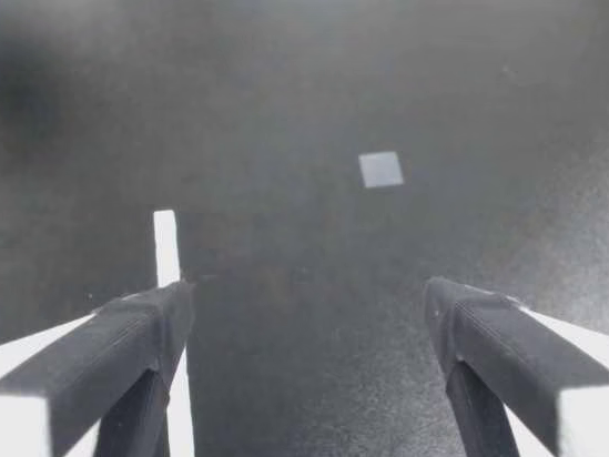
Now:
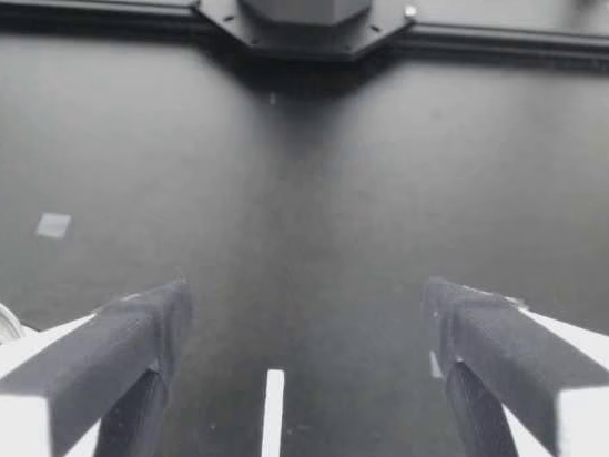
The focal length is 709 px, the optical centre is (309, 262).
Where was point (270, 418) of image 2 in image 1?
[165, 274]
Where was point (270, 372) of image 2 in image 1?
[157, 213]
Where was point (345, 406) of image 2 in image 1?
[263, 242]
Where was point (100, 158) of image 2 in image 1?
out of view
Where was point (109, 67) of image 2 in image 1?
out of view
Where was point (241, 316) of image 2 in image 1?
[107, 146]
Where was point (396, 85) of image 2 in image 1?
out of view
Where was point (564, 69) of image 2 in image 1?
out of view
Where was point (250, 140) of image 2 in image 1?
out of view
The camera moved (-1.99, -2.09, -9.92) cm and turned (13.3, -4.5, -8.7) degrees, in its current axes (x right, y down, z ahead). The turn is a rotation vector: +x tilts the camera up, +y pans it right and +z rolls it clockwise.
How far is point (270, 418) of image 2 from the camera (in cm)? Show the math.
In image 1: (165, 274)
Lens distortion: small
With the camera's turn undone = (165, 274) rotated by (-13.3, 4.5, 8.7) degrees = (206, 422)
Shift in x = 206 - 270 = -64 px
Pixels from centre = 206 - 309 = -103 px
Depth = (focal length × move right - pixels from centre × move ahead) / shift = (709 × (-1.99) - (-103) × (-9.92)) / (-64) = (-1410.91 - 1021.76) / (-64) = -2432.67 / (-64) = 38.0 cm
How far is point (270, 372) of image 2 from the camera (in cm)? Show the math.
In image 1: (157, 213)
Lens distortion: small
With the camera's turn undone = (157, 213) rotated by (-13.3, 4.5, 8.7) degrees = (210, 359)
Shift in x = 210 - 270 = -60 px
Pixels from centre = 210 - 309 = -99 px
Depth = (focal length × move right - pixels from centre × move ahead) / shift = (709 × (-1.99) - (-99) × (-9.92)) / (-60) = (-1410.91 - 982.08) / (-60) = -2392.99 / (-60) = 39.9 cm
